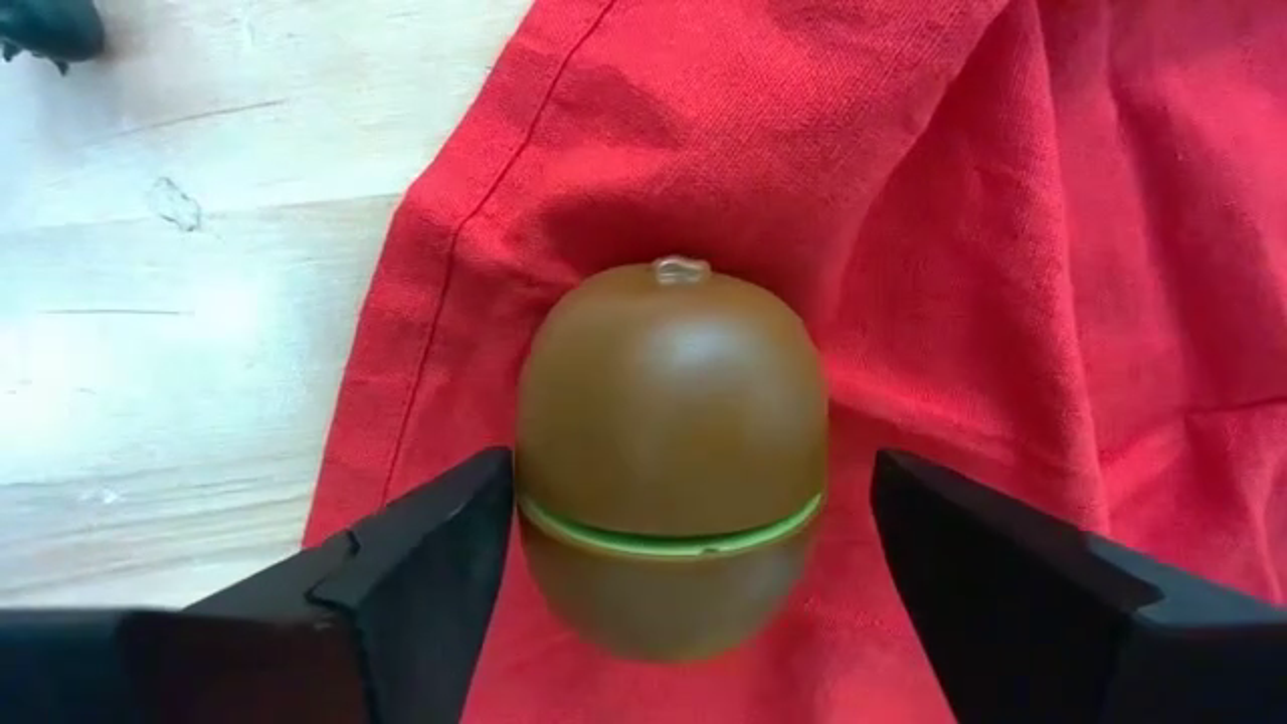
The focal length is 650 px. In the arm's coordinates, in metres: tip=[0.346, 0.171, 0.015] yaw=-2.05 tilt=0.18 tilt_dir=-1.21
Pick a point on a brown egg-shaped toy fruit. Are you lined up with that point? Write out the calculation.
Brown egg-shaped toy fruit: pixel (672, 443)
Where the gripper would land: (707, 481)
Gap right in the image: about -0.009 m
Gap up in the image: about 0.012 m
Image right, in the arm's axes = (cos(yaw), sin(yaw)) = (cos(-2.05), sin(-2.05)) = (-0.461, -0.887)
Image up, in the arm's axes = (-sin(yaw), cos(yaw)) = (0.887, -0.461)
Move = gap right * image right + gap up * image up = -0.009 * (-0.461, -0.887) + 0.012 * (0.887, -0.461) = (0.015, 0.002) m
Goal = tip + move = (0.346, 0.171) + (0.015, 0.002) = (0.361, 0.173) m
Length of the move = sqrt(0.015^2 + 0.002^2) = 0.015 m
Lined up (within 0.02 m)? 0.015 < 0.02, so yes
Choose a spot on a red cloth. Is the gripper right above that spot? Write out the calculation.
Red cloth: pixel (986, 171)
Where the gripper would land: (707, 481)
Gap right in the image: about 0.051 m
Gap up in the image: about 0.050 m
Image right, in the arm's axes = (cos(yaw), sin(yaw)) = (cos(-2.05), sin(-2.05)) = (-0.461, -0.887)
Image up, in the arm's axes = (-sin(yaw), cos(yaw)) = (0.887, -0.461)
Move = gap right * image right + gap up * image up = 0.051 * (-0.461, -0.887) + 0.050 * (0.887, -0.461) = (0.021, -0.068) m
Goal = tip + move = (0.346, 0.171) + (0.021, -0.068) = (0.367, 0.103) m
Length of the move = sqrt(0.021^2 + (-0.068)^2) = 0.071 m
Lined up (within 0.02 m)? 0.071 >= 0.02, so no
